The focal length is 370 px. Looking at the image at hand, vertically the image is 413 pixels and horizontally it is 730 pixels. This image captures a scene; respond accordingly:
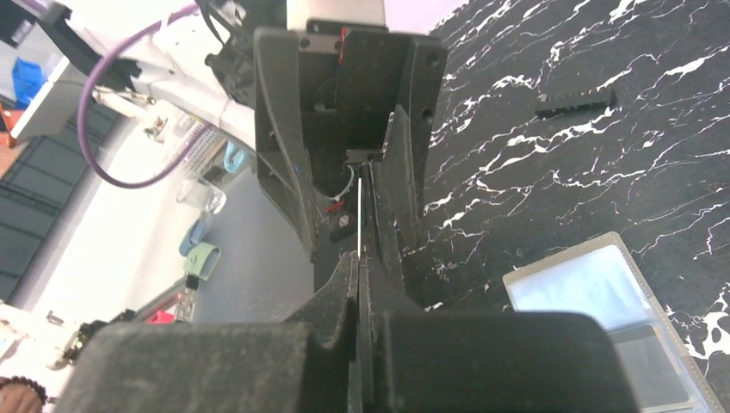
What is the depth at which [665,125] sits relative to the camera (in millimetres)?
334

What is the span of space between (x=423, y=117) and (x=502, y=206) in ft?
0.736

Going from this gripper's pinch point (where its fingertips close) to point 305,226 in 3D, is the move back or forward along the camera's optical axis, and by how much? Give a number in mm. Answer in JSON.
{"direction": "forward", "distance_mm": 54}

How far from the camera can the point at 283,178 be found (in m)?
0.222

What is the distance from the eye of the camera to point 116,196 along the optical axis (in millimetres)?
2092

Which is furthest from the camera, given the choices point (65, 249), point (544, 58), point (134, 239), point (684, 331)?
point (65, 249)

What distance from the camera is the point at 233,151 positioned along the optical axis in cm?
91.0

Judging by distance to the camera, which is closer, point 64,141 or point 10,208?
point 10,208

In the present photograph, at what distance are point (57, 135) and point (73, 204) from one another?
0.476 metres

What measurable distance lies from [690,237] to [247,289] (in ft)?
2.068

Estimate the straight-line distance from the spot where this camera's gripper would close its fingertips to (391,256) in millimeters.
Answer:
339

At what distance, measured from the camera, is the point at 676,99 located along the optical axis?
13.30 inches

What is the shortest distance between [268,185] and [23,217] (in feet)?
7.834

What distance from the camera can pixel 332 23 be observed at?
0.207 m

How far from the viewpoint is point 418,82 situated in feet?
0.713

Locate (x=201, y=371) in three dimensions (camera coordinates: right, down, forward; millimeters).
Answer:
(-13, 13, 31)

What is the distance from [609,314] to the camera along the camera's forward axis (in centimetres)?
28.4

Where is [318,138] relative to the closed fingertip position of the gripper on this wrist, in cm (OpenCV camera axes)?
(-2.3, -6.4, 9.2)

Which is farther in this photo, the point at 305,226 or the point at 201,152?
the point at 201,152

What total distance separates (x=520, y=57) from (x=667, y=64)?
17.4 centimetres

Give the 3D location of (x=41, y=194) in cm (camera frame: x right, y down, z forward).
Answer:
(-178.0, -9.0, 202.7)

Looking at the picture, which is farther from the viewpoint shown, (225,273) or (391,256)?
(225,273)

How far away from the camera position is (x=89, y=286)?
1676mm

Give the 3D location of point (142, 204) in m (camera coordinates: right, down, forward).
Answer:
(-1.120, -0.030, 1.859)

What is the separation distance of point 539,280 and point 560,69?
0.885ft

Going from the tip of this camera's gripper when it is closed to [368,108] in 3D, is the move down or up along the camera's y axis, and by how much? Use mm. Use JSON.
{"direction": "up", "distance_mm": 82}

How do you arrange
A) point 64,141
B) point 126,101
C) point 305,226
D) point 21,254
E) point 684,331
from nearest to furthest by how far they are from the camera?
point 305,226 → point 684,331 → point 126,101 → point 21,254 → point 64,141
